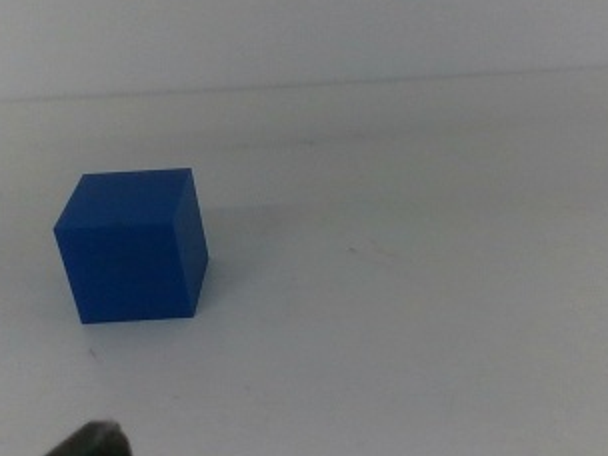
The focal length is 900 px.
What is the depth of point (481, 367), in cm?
37.1
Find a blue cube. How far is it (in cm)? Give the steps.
Pixel: (129, 229)
Edges: (126, 173), (135, 319)
Span in pixels = sqrt((135 - 126)^2 + (319 - 173)^2) = 146 px
Physical span: about 6.7 cm
Distance from the camera = focal length * physical span / span in pixels = 900 * 6.7 / 146 = 41.3 cm
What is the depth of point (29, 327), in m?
0.405
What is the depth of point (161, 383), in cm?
37.0
